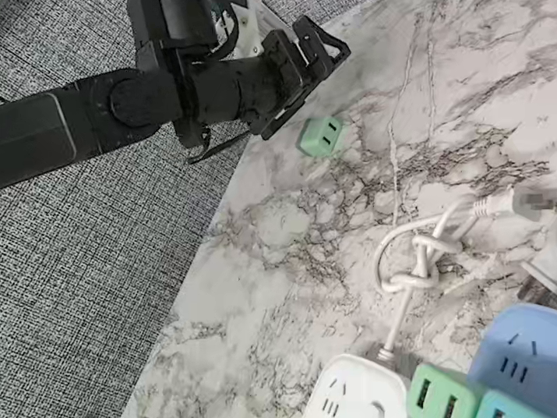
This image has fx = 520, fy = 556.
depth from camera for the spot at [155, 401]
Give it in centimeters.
Approximately 71 cm.
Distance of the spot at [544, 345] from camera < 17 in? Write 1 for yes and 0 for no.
1
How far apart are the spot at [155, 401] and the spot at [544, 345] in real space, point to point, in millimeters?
Straight line: 544 mm.
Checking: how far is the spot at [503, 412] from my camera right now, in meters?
0.22 m, roughly.
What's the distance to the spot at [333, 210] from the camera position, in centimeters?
The camera is 58 cm from the spot at [333, 210].
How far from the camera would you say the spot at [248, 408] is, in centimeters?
It's roughly 53 cm from the lens.
